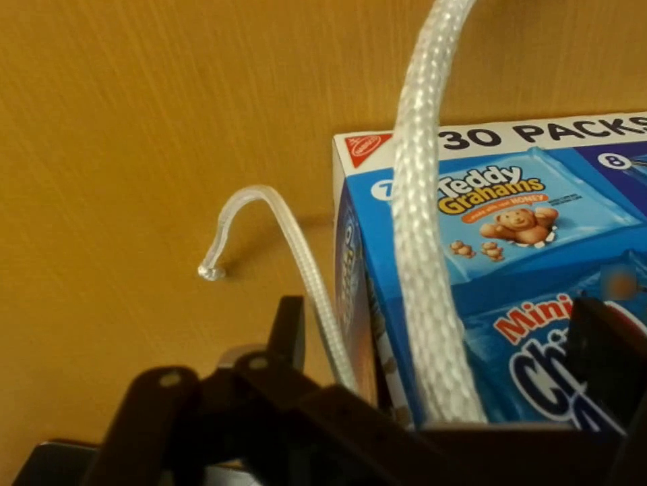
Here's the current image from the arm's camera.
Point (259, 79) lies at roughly 25 cm from the camera.
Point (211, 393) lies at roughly 11 cm from the camera.
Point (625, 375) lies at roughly 13 cm from the camera.
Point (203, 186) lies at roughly 29 cm from the camera.
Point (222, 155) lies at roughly 27 cm from the camera.
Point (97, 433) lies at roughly 44 cm from the camera.
